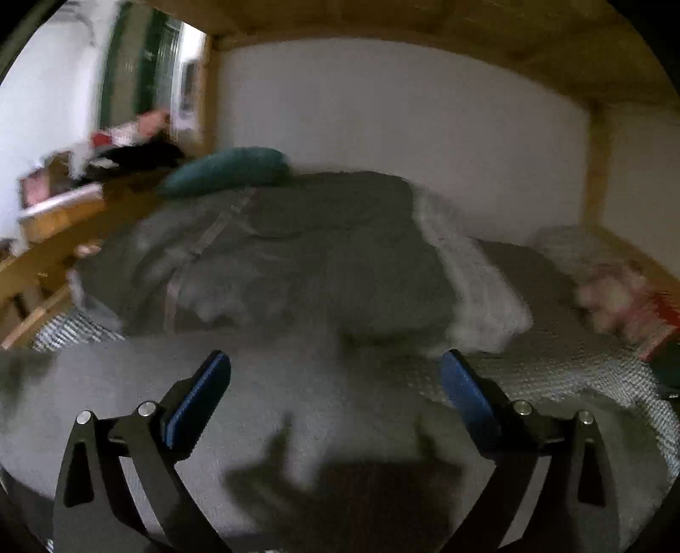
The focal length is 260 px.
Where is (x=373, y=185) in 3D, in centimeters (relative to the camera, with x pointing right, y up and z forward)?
(11.9, 34.1, 84.5)

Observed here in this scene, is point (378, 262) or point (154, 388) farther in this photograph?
point (378, 262)

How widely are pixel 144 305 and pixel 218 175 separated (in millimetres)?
431

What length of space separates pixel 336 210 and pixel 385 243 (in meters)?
0.187

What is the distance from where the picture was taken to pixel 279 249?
0.472 meters

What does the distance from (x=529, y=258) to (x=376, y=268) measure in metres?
0.838

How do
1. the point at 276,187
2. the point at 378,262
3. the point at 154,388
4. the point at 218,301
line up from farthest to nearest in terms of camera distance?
the point at 276,187 > the point at 378,262 > the point at 218,301 > the point at 154,388

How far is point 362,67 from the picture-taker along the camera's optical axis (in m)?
0.759

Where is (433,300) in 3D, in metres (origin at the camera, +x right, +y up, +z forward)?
(0.157, -0.024, 0.416)

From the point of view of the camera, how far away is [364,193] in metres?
0.796

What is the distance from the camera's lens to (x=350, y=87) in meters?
0.805

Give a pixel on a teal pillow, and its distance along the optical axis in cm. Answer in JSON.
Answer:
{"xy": [225, 170], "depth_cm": 62.0}

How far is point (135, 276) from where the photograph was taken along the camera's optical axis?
0.368 meters

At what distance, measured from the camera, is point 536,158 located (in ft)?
2.767

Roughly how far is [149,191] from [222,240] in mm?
443

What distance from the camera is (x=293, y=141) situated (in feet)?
3.030

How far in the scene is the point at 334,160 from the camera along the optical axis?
95.5cm

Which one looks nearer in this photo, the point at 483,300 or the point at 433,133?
the point at 483,300
